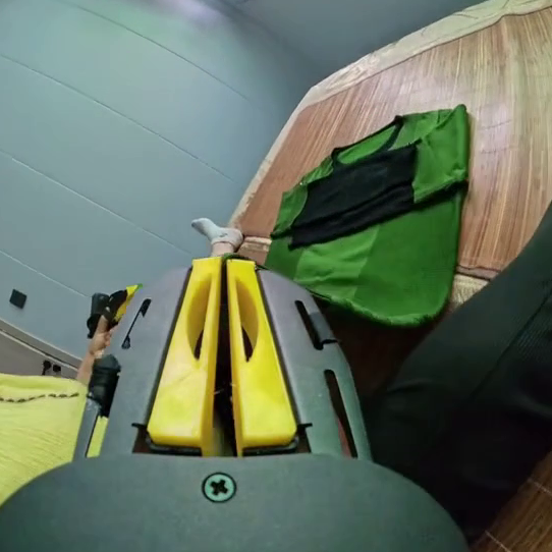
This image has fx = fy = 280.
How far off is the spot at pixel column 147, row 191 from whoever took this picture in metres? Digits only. 1.72
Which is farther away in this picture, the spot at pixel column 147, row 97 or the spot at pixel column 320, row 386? spot at pixel column 147, row 97
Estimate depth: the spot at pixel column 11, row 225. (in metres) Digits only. 1.37
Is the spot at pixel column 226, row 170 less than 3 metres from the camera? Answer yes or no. yes
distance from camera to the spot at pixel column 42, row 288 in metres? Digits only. 1.59
